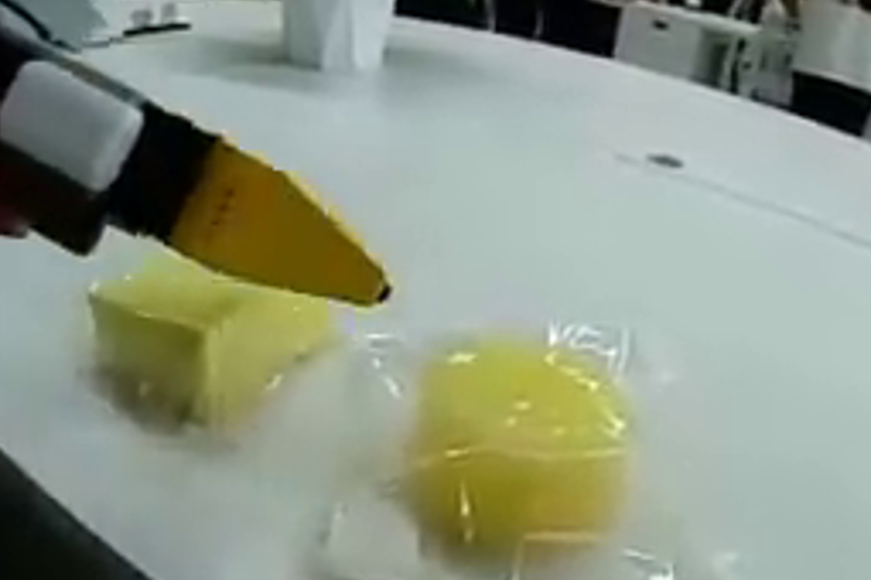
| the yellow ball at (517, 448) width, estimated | 7.1 cm. |
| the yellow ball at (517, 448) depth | 22.4 cm. |
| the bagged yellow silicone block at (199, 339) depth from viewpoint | 25.0 cm. |
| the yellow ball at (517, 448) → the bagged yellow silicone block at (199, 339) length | 12.4 cm. |
